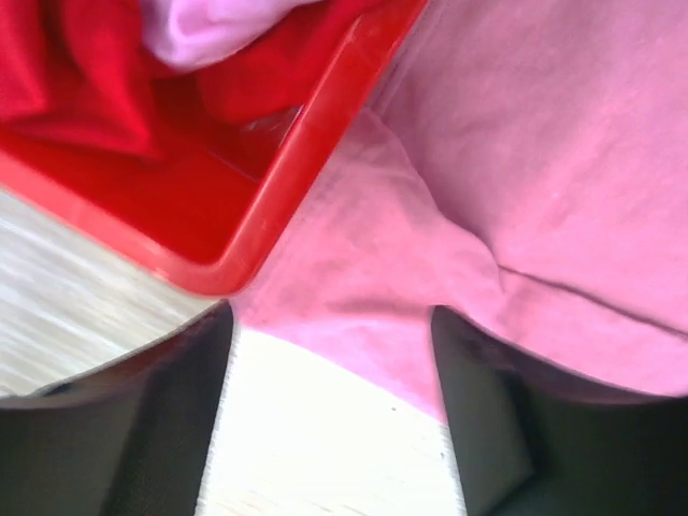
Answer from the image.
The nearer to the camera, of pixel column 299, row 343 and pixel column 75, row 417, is pixel column 75, row 417.
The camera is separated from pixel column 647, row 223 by one hundred ninety-six millimetres.
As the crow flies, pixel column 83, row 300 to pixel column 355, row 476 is two hundred fifteen millimetres.
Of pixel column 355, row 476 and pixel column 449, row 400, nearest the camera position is pixel column 449, row 400.
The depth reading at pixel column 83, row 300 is two hundred fifty-five millimetres.
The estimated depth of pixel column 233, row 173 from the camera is one hundred ninety-seven millimetres.
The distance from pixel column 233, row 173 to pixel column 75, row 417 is one hundred fifty-three millimetres.
